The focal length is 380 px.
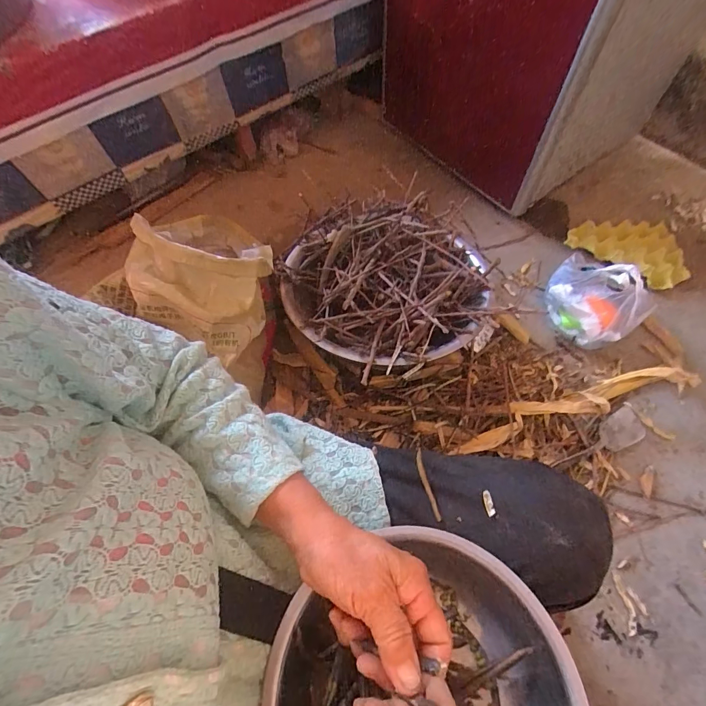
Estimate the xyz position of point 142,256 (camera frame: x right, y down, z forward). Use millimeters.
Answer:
(-336, -154, 611)

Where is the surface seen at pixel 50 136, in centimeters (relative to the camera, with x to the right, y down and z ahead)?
(-55.9, -40.0, 70.6)

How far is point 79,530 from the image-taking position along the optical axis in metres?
0.173

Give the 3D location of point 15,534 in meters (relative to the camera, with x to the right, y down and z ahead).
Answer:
(-0.146, 0.078, 0.165)

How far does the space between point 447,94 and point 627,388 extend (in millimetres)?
778

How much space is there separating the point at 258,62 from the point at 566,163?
2.256 ft

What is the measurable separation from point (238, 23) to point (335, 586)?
0.833m

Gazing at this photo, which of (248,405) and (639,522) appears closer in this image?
(248,405)

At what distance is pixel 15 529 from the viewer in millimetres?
166

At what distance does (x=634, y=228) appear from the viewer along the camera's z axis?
87.6 centimetres

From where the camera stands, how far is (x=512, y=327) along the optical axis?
774mm

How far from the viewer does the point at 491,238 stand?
0.897 metres

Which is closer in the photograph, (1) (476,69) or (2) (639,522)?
(2) (639,522)

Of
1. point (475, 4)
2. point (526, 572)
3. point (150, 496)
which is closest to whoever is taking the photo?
point (150, 496)

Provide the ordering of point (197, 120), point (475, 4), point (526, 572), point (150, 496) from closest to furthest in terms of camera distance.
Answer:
1. point (150, 496)
2. point (526, 572)
3. point (475, 4)
4. point (197, 120)

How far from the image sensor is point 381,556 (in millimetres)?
246

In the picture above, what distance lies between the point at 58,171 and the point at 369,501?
923 millimetres

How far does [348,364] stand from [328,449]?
1.321ft

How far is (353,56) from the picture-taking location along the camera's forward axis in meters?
0.806

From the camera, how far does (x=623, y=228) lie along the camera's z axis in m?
0.876

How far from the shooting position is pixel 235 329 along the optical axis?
596 mm

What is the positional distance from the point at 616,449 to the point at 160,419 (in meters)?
0.766

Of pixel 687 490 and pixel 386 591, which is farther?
pixel 687 490
